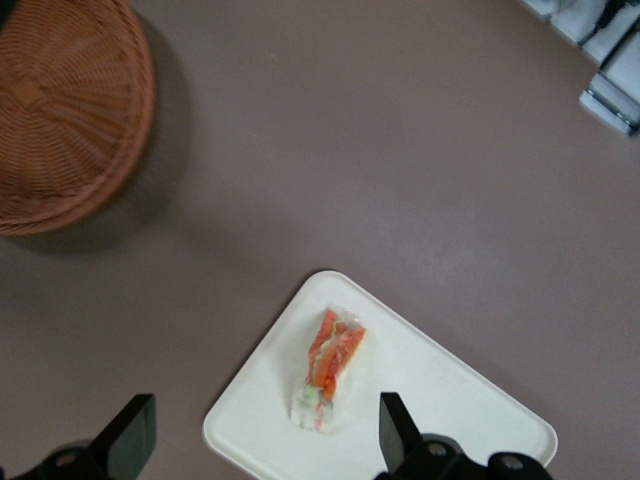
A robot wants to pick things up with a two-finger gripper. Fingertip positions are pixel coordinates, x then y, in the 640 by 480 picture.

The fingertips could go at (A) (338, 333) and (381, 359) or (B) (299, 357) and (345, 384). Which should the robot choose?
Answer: B

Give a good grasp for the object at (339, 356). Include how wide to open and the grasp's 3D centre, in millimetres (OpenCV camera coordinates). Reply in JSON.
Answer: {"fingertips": [[302, 349], [355, 376]], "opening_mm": 64, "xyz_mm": [7, 125, 411]}

